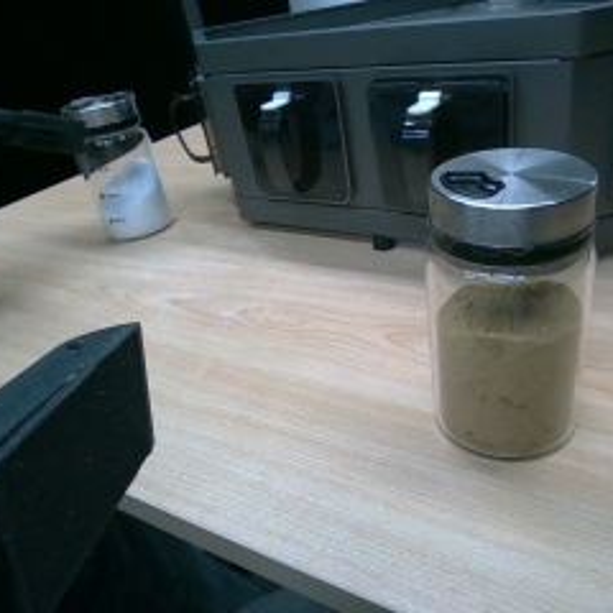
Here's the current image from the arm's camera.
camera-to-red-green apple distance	not visible
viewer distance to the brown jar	7.0 inches
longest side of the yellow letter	not found
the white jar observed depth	16.7 inches
